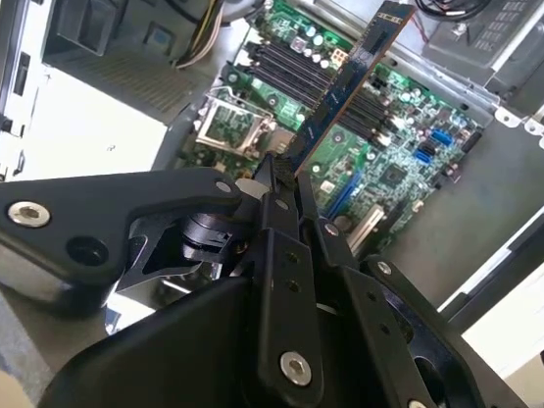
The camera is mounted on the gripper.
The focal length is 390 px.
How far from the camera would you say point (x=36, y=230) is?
Roughly 0.067 m

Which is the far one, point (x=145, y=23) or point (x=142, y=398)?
Point (x=145, y=23)

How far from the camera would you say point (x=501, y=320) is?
Roughly 0.512 m

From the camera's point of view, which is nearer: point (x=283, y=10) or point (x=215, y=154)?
Point (x=283, y=10)

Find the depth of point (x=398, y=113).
Roughly 0.369 m

